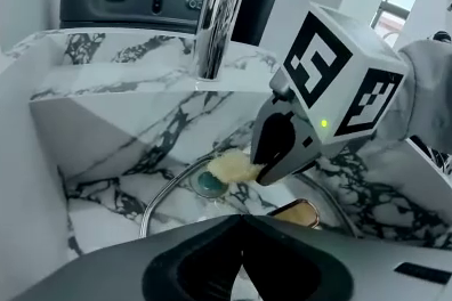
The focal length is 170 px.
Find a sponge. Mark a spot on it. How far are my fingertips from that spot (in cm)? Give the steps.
Where the fingertips would meet: pixel (250, 211), depth ≈ 11.0 cm
Sponge: pixel (231, 168), depth ≈ 22.8 cm
Ahead = object depth − fingertip depth = 22.8 − 11.0 = 11.8 cm
Right of the fingertips ≈ -1.8 cm
Down from the fingertips ≈ -0.5 cm
Total distance = √(ahead² + right² + down²) = √(11.8² + (-1.8)² + (-0.5)²) = 11.9 cm
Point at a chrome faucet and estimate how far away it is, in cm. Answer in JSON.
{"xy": [212, 43], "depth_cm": 19.5}
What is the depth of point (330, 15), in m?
0.093
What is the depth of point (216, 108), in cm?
22.7
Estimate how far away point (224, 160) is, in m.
0.237
